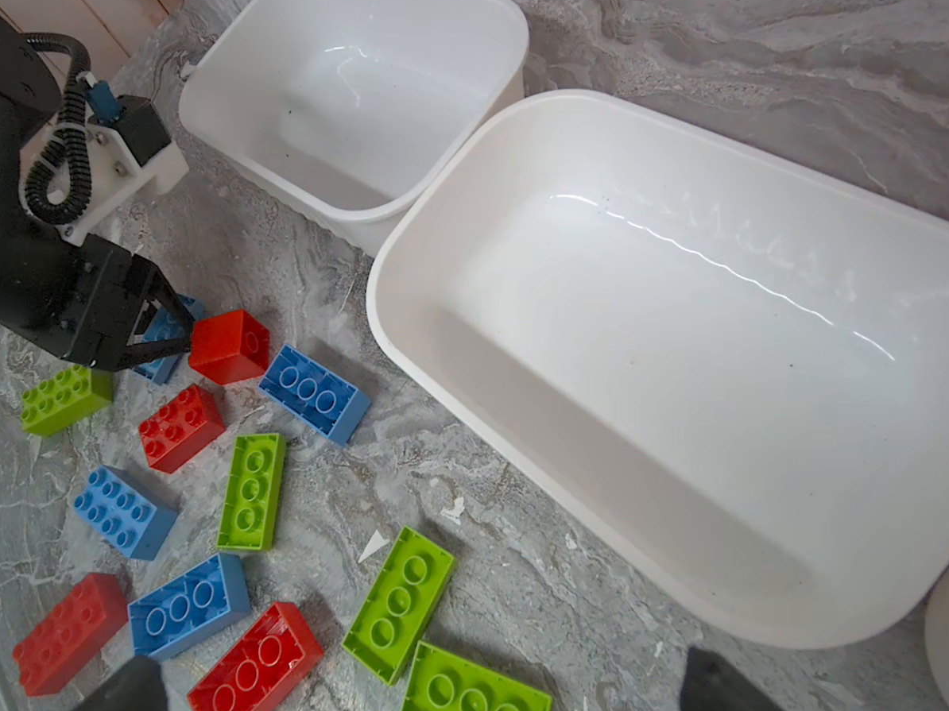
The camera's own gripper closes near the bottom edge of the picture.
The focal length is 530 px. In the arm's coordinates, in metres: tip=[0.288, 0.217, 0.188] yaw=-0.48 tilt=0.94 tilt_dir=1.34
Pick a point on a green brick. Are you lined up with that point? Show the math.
Green brick: at (385, 631)
Spot straight below the gripper: (552, 663)
Error right in the image ~ -0.082 m
Error up in the image ~ 0.012 m
Image right, in the arm's axes = (cos(yaw), sin(yaw)) = (cos(-0.48), sin(-0.48)) = (0.887, -0.462)
Image up, in the arm's axes = (-sin(yaw), cos(yaw)) = (0.462, 0.887)
Move = error right * image right + error up * image up = -0.082 * (0.887, -0.462) + 0.012 * (0.462, 0.887) = (-0.067, 0.049) m
Goal = tip + move = (0.288, 0.217) + (-0.067, 0.049) = (0.221, 0.266) m
Distance to move = sqrt((-0.067)**2 + 0.049**2) = 0.083 m
Lined up (within 0.02 m)? 0.083 >= 0.02, so no
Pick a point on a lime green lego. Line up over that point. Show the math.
Lime green lego: at (464, 701)
Spot straight below the gripper: (552, 663)
Error right in the image ~ -0.040 m
Error up in the image ~ -0.015 m
Image right, in the arm's axes = (cos(yaw), sin(yaw)) = (cos(-0.48), sin(-0.48)) = (0.887, -0.462)
Image up, in the arm's axes = (-sin(yaw), cos(yaw)) = (0.462, 0.887)
Move = error right * image right + error up * image up = -0.040 * (0.887, -0.462) + (-0.015) * (0.462, 0.887) = (-0.042, 0.005) m
Goal = tip + move = (0.288, 0.217) + (-0.042, 0.005) = (0.246, 0.222) m
Distance to move = sqrt((-0.042)**2 + 0.005**2) = 0.042 m
Lined up before moving (within 0.02 m)? 0.042 >= 0.02, so no
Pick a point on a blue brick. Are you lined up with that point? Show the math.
Blue brick: at (178, 615)
Spot straight below the gripper: (552, 663)
Error right in the image ~ -0.204 m
Error up in the image ~ 0.020 m
Image right, in the arm's axes = (cos(yaw), sin(yaw)) = (cos(-0.48), sin(-0.48)) = (0.887, -0.462)
Image up, in the arm's axes = (-sin(yaw), cos(yaw)) = (0.462, 0.887)
Move = error right * image right + error up * image up = -0.204 * (0.887, -0.462) + 0.020 * (0.462, 0.887) = (-0.172, 0.112) m
Goal = tip + move = (0.288, 0.217) + (-0.172, 0.112) = (0.116, 0.329) m
Distance to move = sqrt((-0.172)**2 + 0.112**2) = 0.205 m
Lined up (within 0.02 m)? 0.205 >= 0.02, so no
